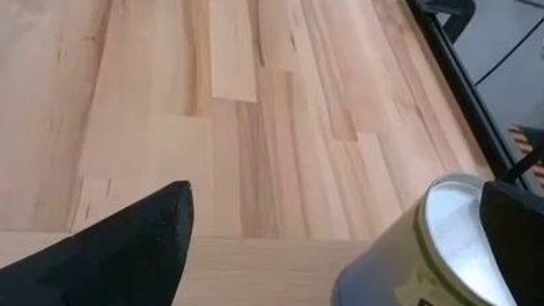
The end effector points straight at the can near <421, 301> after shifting 4 cm right and 8 cm down.
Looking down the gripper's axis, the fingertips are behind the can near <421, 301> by 5 cm.
